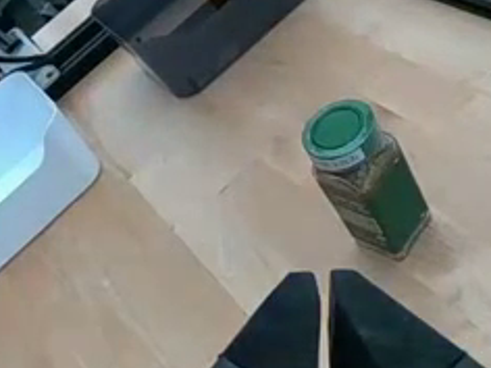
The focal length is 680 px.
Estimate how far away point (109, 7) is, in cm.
68.8
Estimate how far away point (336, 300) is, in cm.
9.3
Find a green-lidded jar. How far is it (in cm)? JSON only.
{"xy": [360, 167], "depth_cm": 37.9}
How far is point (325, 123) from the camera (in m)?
0.392
